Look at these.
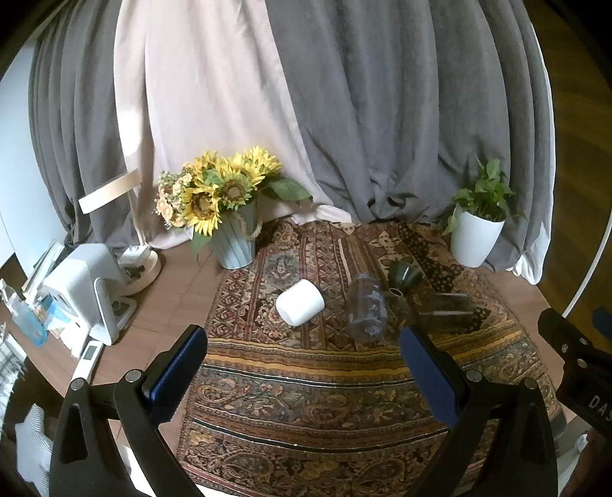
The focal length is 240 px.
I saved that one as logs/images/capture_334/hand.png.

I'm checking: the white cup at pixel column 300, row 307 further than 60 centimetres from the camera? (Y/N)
N
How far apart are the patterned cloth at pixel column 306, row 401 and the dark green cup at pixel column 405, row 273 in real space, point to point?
About 29.9 centimetres, straight-line.
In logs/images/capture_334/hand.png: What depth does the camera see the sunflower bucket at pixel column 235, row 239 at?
That's 50.4 centimetres.
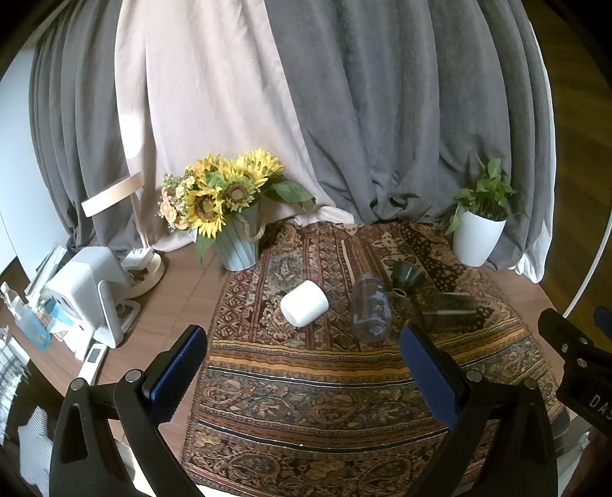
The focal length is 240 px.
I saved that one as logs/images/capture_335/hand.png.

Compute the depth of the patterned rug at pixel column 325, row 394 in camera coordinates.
The patterned rug at pixel column 325, row 394 sits about 30.5 centimetres away.
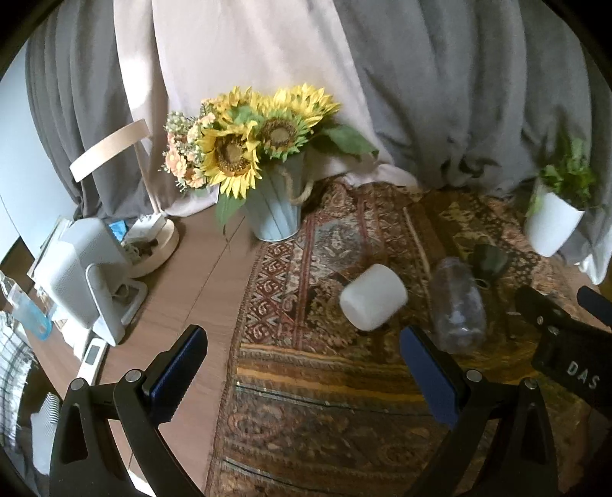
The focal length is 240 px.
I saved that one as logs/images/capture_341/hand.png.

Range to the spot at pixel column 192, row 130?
24.6 centimetres or so.
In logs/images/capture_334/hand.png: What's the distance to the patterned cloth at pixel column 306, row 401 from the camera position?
The camera is 29.6 centimetres from the patterned cloth at pixel column 306, row 401.
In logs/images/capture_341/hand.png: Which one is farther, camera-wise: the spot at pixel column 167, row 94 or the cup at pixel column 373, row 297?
The spot at pixel column 167, row 94, by depth.
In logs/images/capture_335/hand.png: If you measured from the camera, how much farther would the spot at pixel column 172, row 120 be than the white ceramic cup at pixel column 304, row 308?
6.9 centimetres farther.
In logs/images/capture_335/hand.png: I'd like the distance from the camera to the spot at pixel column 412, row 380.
Looks like 30.2 centimetres.
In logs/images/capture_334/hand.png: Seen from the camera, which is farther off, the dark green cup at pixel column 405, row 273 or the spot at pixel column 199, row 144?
That would be the spot at pixel column 199, row 144.
